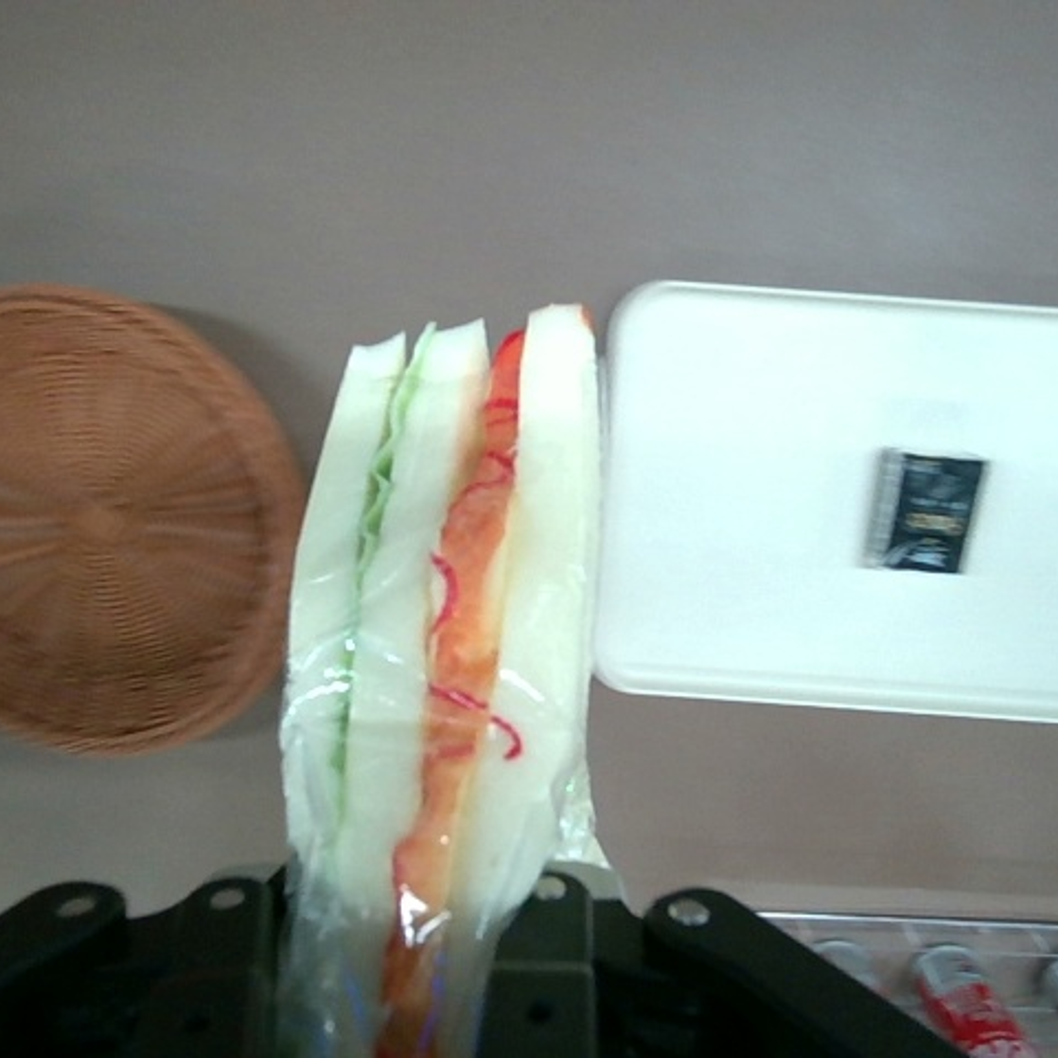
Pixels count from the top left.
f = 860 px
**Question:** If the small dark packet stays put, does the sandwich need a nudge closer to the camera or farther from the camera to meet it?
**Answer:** farther

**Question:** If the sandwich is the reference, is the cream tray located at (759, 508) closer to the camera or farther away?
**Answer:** farther

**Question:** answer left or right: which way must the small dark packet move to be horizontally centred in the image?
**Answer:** left

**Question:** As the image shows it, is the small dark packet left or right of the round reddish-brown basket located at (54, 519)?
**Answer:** right

